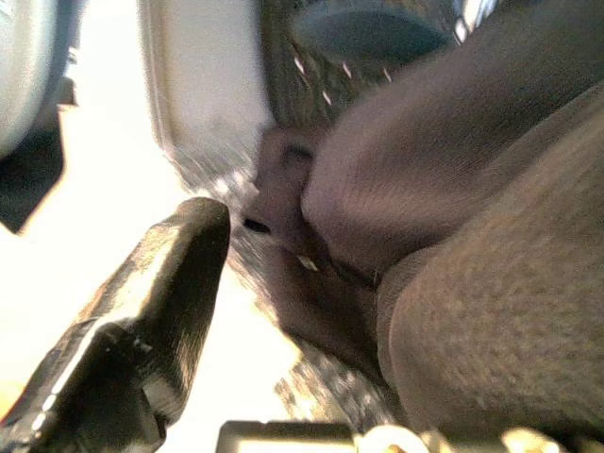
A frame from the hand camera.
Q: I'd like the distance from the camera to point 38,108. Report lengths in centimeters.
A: Maybe 24.7 centimeters.
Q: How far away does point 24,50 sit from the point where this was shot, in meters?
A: 0.217 meters or so.
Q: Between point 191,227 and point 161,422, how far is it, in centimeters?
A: ~3.5 centimeters
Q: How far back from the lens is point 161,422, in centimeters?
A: Roughly 6.8 centimeters from the viewpoint.
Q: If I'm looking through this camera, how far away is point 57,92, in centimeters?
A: 24.0 centimeters or so.
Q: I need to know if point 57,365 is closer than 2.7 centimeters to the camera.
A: no
